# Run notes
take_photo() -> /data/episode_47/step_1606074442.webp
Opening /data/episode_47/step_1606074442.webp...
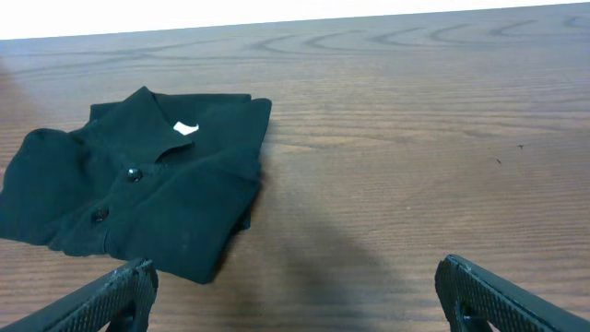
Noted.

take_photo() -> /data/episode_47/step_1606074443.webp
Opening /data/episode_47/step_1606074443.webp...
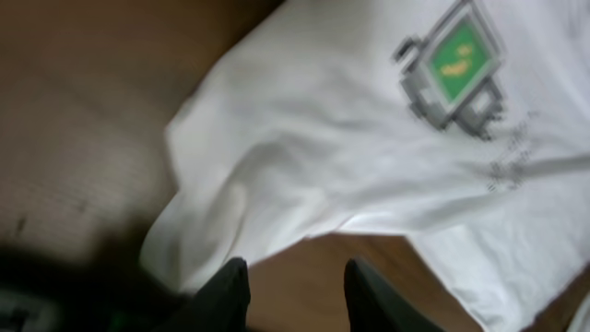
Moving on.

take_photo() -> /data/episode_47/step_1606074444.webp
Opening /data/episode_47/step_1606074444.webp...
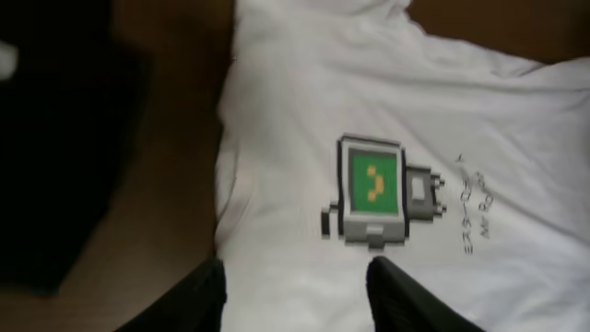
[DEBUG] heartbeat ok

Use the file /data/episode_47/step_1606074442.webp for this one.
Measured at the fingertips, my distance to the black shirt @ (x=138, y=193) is 17cm.
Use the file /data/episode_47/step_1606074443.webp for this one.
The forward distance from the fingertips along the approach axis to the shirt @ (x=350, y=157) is 19cm.
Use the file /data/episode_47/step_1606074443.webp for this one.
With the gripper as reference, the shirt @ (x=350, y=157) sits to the right.
